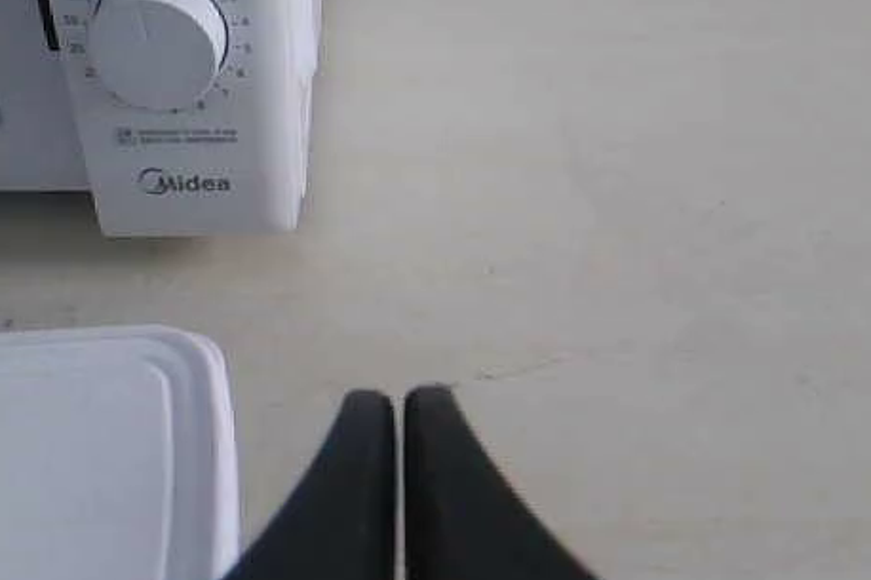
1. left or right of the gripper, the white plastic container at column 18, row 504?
left
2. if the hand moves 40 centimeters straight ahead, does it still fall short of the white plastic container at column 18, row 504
no
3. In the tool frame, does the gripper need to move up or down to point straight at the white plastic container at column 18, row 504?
down
